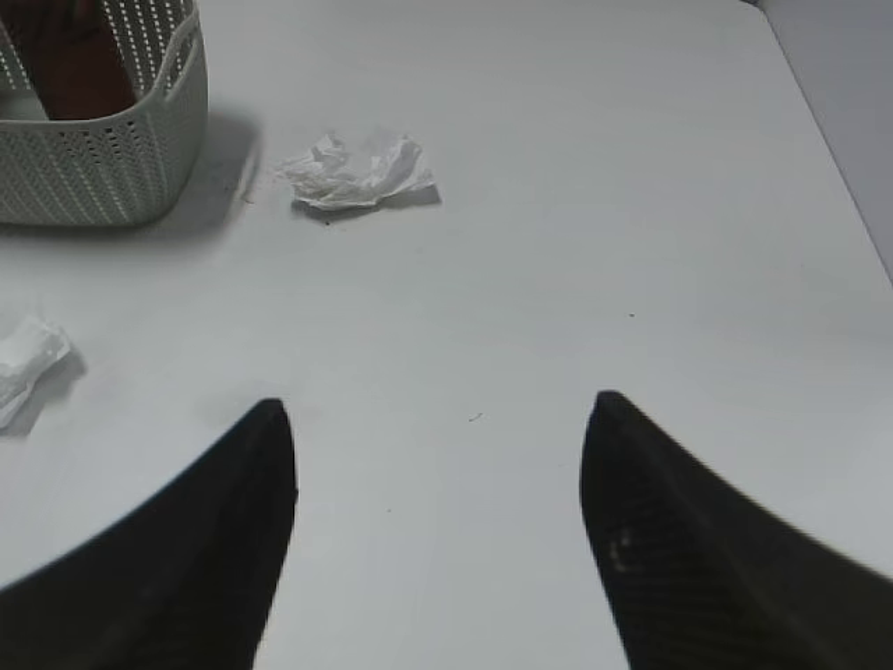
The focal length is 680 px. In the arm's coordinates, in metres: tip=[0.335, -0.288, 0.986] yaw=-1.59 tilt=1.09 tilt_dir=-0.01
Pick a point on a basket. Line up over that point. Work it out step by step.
Basket: at (84, 155)
Where the gripper would land: below the image
Error right in the image ≈ -0.185 m
Error up in the image ≈ 0.236 m
Image right, in the arm's axes = (cos(yaw), sin(yaw)) = (cos(-1.59), sin(-1.59)) = (-0.019, -1.000)
Image up, in the arm's axes = (-sin(yaw), cos(yaw)) = (1.000, -0.019)
Move = error right * image right + error up * image up = -0.185 * (-0.019, -1.000) + 0.236 * (1.000, -0.019) = (0.240, 0.181) m
Target = tip + move = (0.335, -0.288) + (0.240, 0.181) = (0.575, -0.107) m
Distance to move = sqrt(0.240^2 + 0.181^2) = 0.301 m
Lined up before moving (within 0.02 m)? 0.301 >= 0.02, so no
